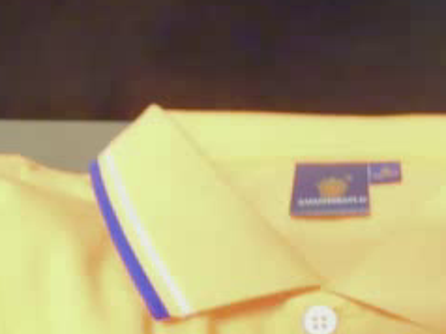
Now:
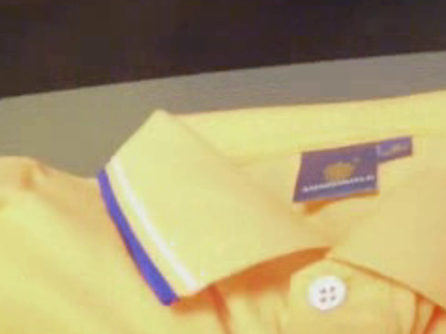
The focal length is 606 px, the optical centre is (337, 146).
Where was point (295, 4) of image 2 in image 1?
[289, 28]
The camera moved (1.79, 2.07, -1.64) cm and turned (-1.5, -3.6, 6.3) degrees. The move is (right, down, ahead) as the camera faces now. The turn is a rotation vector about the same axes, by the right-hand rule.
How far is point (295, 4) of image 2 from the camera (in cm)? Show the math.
In image 1: (289, 28)
Lens distortion: too large to triangulate
Depth by eye: about 61.9 cm
